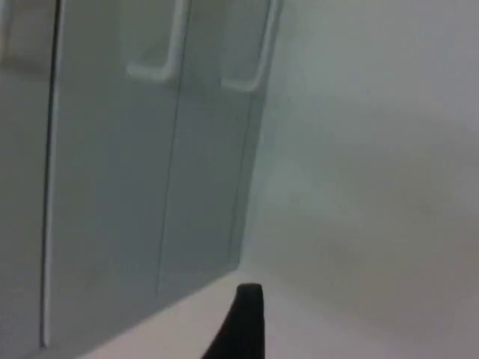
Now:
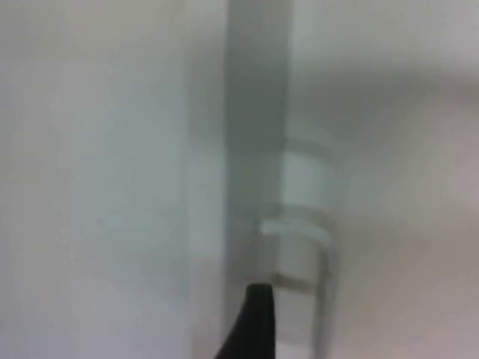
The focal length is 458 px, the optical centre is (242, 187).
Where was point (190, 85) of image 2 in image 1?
out of view
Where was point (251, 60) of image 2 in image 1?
out of view
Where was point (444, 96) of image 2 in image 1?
out of view
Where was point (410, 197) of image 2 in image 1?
out of view
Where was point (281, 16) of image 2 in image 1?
out of view
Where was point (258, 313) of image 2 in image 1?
on the gripper
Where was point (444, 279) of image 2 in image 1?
out of view
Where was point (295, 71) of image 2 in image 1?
out of view
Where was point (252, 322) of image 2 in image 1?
on the gripper
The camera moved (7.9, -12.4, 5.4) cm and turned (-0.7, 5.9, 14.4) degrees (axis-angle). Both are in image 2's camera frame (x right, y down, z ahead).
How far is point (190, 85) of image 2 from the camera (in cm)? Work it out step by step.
Same point in image 1: out of view, so can't triangulate
Depth ≈ 20.8 cm
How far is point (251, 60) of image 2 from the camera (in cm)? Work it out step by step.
Same point in image 1: out of view, so can't triangulate
Depth ≈ 19.3 cm
